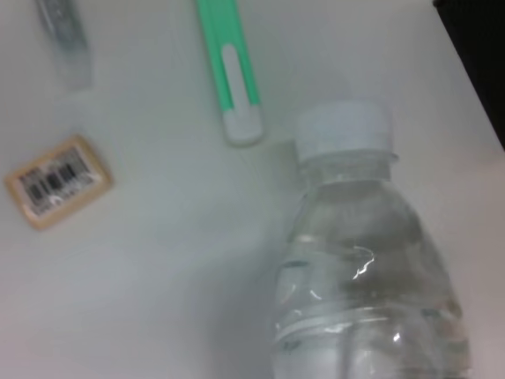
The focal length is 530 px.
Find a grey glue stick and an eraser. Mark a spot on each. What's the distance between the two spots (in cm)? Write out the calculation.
Grey glue stick: at (56, 8), depth ≈ 20.5 cm
Eraser: at (58, 182), depth ≈ 19.3 cm
Gap in the image plane ≈ 6.6 cm
Depth gap = 20.5 − 19.3 = 1.2 cm
Distance = √(gap in the image plane² + depth gap²) = √(6.6² + 1.2²) = 6.7 cm
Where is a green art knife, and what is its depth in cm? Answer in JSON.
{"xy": [224, 45], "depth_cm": 20.9}
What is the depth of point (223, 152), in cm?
20.9
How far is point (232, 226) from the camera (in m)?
0.203
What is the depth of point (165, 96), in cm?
21.2
